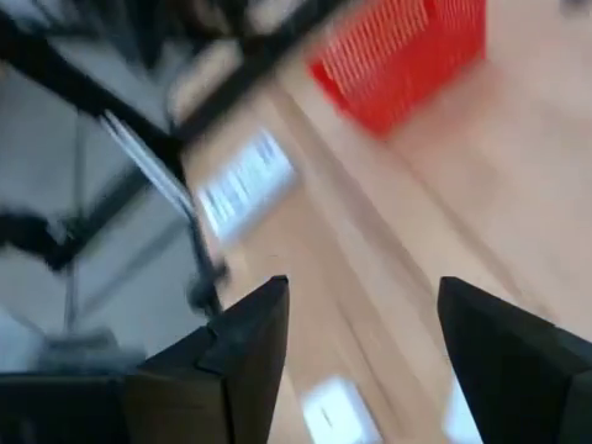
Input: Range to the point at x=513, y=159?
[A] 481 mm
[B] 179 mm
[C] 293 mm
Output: C
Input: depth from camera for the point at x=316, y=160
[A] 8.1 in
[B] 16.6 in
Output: B
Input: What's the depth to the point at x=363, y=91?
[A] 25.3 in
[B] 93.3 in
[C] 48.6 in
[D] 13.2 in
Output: D
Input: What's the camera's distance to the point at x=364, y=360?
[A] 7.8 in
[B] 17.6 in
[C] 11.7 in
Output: C
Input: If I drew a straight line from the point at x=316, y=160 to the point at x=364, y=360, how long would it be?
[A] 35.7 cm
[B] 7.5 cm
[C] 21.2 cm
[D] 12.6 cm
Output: C
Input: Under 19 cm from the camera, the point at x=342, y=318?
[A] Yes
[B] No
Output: B
